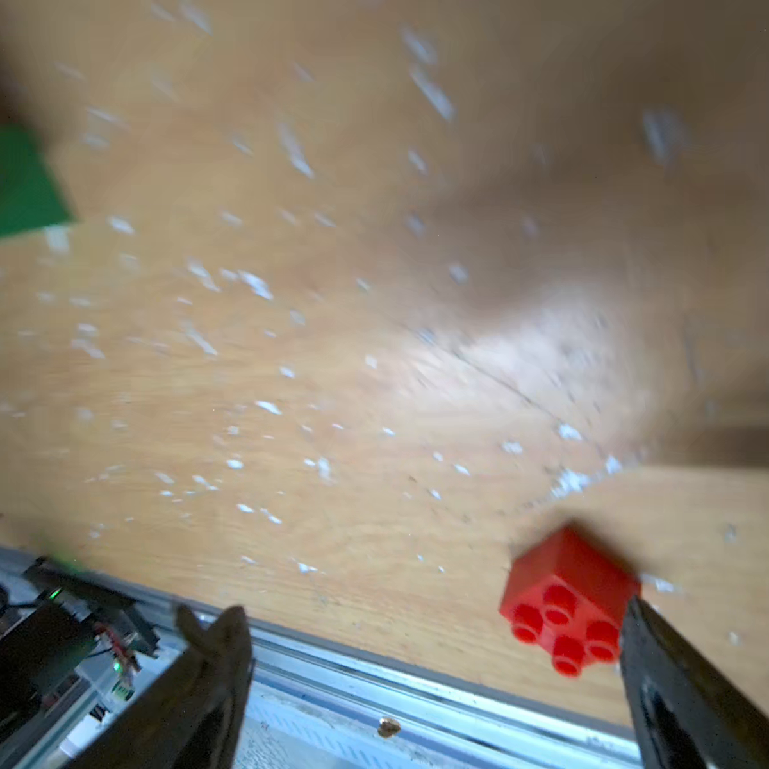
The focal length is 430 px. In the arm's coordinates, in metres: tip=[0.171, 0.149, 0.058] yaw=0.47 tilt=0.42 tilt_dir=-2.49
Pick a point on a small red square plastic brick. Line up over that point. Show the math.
Small red square plastic brick: at (569, 591)
Where the gripper would land: (496, 466)
Offset right in the image ≈ 0.029 m
Offset up in the image ≈ -0.020 m
Image right, in the arm's axes = (cos(yaw), sin(yaw)) = (cos(0.47), sin(0.47)) = (0.892, 0.453)
Image up, in the arm's axes = (-sin(yaw), cos(yaw)) = (-0.453, 0.892)
Move = offset right × image right + offset up × image up = 0.029 × (0.892, 0.453) + (-0.020) × (-0.453, 0.892) = (0.035, -0.005) m
New position = tip + move = (0.171, 0.149) + (0.035, -0.005) = (0.206, 0.144) m
Length of the move = √(0.035² + (-0.005)²) = 0.035 m
Already lined up (within 0.02 m)? 0.035 ≥ 0.02, so no
